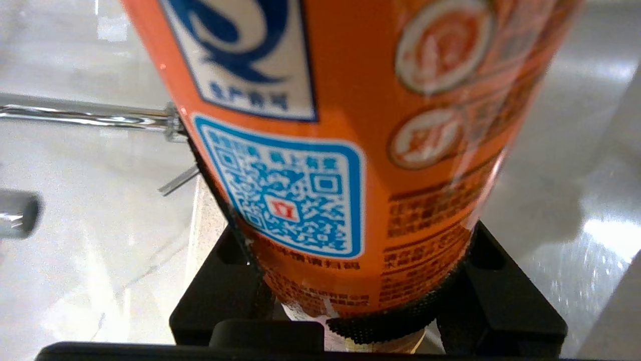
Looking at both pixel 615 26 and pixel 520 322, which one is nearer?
pixel 520 322

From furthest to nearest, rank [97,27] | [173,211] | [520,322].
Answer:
[173,211] > [97,27] > [520,322]

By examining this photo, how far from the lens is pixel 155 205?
45.6 centimetres

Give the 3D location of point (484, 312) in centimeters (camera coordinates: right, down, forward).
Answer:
(3.9, 3.0, 7.7)

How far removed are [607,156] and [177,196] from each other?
54.2cm

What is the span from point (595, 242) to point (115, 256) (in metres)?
0.605

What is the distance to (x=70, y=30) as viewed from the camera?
33.3 centimetres

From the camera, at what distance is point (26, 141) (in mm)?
349

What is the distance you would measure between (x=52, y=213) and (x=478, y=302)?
0.467m

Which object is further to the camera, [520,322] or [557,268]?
[557,268]

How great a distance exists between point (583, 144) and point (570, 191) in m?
0.056

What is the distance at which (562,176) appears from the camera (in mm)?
389

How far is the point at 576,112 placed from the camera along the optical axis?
1.234ft

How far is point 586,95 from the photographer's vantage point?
0.369m

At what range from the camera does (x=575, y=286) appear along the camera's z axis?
1.261ft

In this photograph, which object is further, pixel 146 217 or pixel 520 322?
pixel 146 217

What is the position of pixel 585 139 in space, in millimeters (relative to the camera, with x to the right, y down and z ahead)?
(304, -52, 372)

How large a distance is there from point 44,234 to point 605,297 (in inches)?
25.81

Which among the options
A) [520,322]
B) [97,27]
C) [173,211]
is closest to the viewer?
[520,322]

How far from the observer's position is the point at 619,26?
34.7 cm

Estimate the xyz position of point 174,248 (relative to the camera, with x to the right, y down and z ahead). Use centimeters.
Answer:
(-22.5, 9.8, 49.8)

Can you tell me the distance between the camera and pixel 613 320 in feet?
1.183

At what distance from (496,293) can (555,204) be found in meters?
0.396
